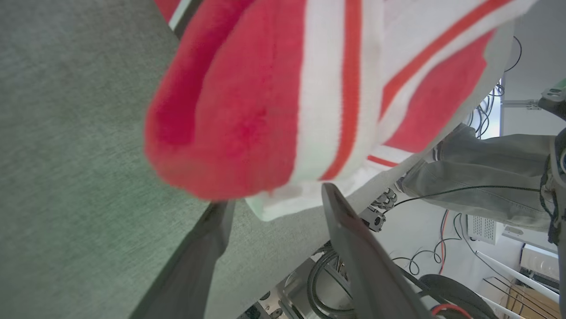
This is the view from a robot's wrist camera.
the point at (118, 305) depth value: 0.112 metres
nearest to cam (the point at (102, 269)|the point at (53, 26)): the point at (53, 26)
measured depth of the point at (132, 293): 0.114 metres
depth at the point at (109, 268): 0.104 metres
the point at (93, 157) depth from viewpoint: 0.090 metres
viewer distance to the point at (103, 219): 0.097 metres
